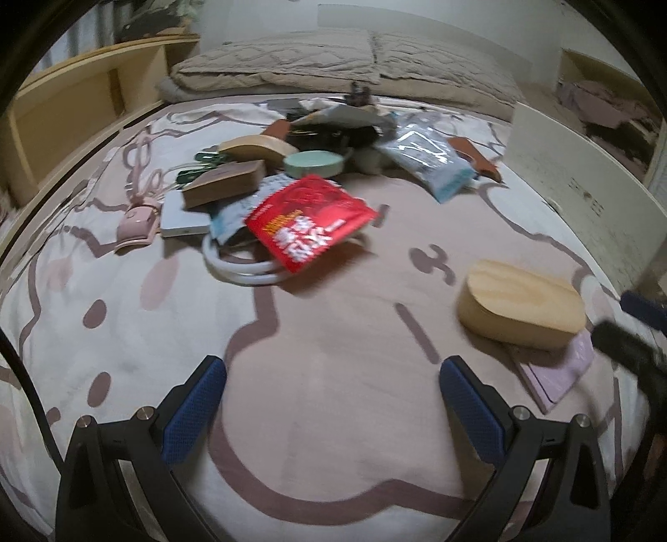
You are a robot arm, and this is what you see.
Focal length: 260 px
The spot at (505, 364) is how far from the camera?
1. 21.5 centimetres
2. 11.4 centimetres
2
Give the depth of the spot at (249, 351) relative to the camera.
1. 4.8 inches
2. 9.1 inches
1
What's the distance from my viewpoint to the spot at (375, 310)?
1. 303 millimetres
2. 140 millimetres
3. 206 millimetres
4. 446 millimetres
2
